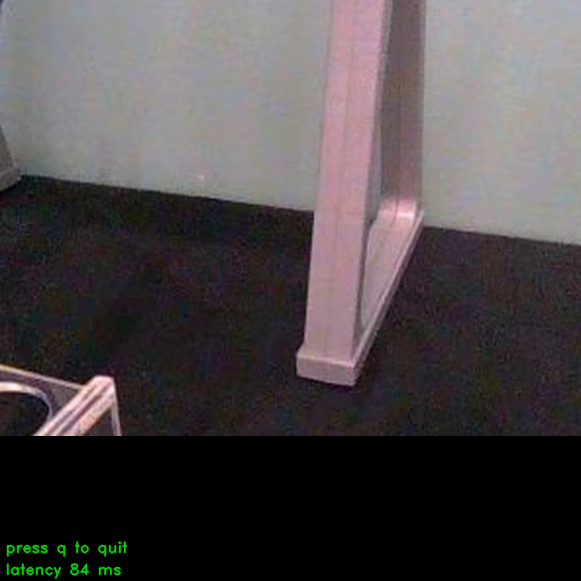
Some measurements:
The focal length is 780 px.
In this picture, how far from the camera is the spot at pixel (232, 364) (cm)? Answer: around 33.8 cm
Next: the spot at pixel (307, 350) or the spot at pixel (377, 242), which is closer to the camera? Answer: the spot at pixel (307, 350)
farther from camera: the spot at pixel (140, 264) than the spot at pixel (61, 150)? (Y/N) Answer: N
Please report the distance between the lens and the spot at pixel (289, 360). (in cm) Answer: around 34.1 cm
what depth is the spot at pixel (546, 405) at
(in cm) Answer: around 31.2 cm
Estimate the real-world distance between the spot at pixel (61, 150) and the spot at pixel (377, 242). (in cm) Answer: around 25.1 cm
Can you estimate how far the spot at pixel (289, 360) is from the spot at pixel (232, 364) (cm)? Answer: around 2.5 cm
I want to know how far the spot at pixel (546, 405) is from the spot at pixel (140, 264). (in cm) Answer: around 22.6 cm
